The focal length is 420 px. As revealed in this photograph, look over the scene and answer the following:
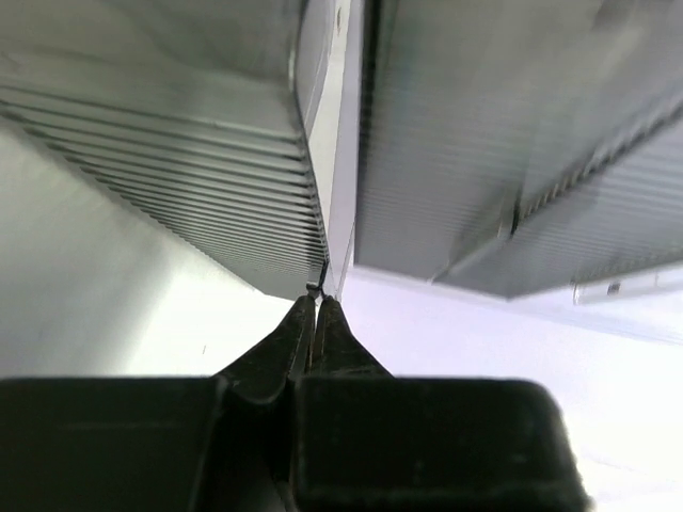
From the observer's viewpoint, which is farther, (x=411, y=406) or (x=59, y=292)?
(x=59, y=292)

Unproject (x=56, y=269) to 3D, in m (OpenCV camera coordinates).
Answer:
(-0.063, 0.002, 0.094)

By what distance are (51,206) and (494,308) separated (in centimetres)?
67.0

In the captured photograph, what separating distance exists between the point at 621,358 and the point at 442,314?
0.984ft

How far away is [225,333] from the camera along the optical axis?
0.725 ft

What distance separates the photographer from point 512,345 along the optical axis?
72.6cm

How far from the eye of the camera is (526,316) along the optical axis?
26.18 inches

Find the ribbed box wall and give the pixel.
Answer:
(480, 139)

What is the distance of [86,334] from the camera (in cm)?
10.9

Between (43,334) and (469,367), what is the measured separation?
2.655ft

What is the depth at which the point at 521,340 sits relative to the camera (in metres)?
0.712

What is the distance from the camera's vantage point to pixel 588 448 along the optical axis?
36.13 inches

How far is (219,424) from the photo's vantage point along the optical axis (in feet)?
0.130

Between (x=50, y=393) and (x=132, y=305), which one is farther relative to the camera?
(x=132, y=305)

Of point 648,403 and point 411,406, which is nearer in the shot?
point 411,406

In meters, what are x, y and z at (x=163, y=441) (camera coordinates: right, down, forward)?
(-0.013, 0.014, 0.031)

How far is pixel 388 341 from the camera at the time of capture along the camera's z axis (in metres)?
0.808

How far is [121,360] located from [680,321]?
73.3 centimetres
